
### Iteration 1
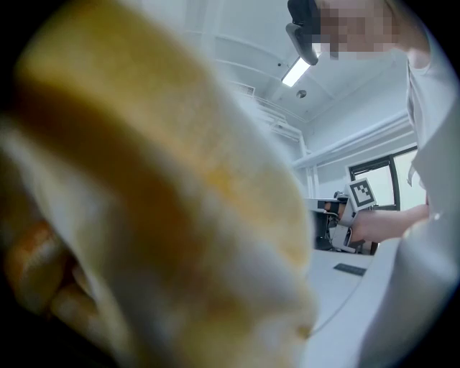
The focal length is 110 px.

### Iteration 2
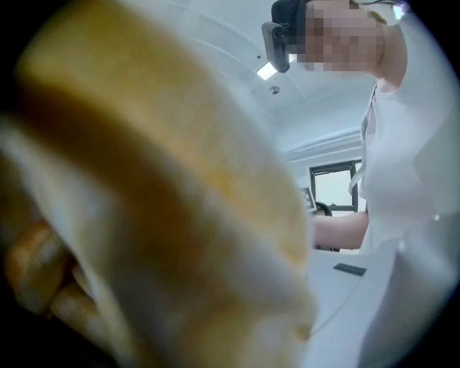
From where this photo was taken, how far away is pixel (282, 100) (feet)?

~6.9 ft.

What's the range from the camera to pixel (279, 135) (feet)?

~7.9 ft.


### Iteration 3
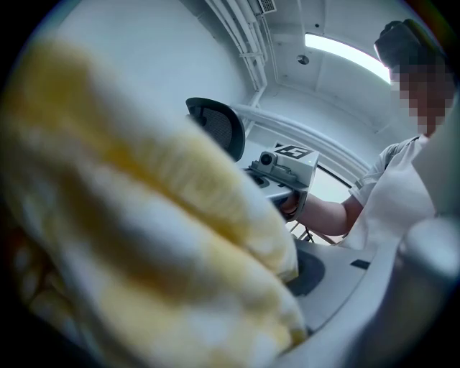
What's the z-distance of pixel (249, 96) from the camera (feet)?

~7.6 ft.

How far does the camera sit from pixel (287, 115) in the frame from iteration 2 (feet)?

~7.5 ft.

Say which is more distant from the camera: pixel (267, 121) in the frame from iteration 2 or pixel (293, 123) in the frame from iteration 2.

Pixel (267, 121) in the frame from iteration 2.

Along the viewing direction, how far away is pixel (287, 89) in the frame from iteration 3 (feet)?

~6.2 ft.

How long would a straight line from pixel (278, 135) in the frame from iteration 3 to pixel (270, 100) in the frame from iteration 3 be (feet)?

~2.7 ft.

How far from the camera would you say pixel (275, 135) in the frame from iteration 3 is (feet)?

~7.3 ft.

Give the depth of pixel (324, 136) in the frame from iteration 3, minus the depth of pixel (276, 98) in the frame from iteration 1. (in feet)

-1.4 ft.

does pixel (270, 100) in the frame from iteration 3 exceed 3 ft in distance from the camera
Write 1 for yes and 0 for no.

1

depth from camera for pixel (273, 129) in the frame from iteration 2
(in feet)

~8.5 ft.

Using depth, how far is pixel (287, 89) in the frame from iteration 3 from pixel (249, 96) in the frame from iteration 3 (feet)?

~3.1 ft.

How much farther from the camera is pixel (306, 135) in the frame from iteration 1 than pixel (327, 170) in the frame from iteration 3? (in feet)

1.6 ft.

